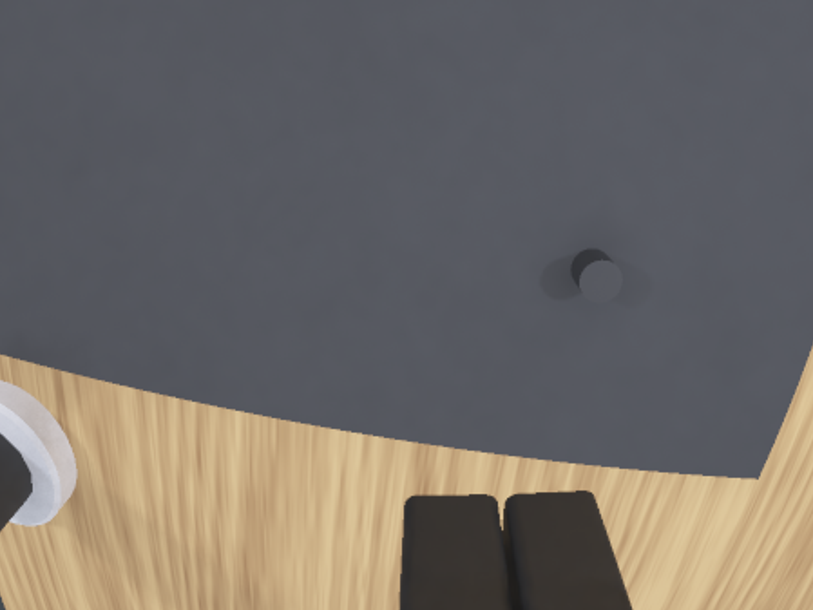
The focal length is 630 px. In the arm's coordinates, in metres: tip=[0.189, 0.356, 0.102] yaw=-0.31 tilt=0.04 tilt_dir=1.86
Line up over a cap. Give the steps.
Cap: at (596, 276)
Where the gripper would land: (462, 239)
Error right in the picture ≈ 0.055 m
Error up in the picture ≈ -0.010 m
Picture right, in the arm's axes = (cos(yaw), sin(yaw)) = (cos(-0.31), sin(-0.31)) = (0.952, -0.305)
Picture up, in the arm's axes = (-sin(yaw), cos(yaw)) = (0.305, 0.952)
Move = error right × picture right + error up × picture up = 0.055 × (0.952, -0.305) + (-0.010) × (0.305, 0.952) = (0.049, -0.026) m
Target = tip + move = (0.189, 0.356) + (0.049, -0.026) = (0.238, 0.330) m
Distance to move = √(0.049² + (-0.026)²) = 0.055 m
Lined up before the move (within 0.02 m)? 0.055 ≥ 0.02, so no
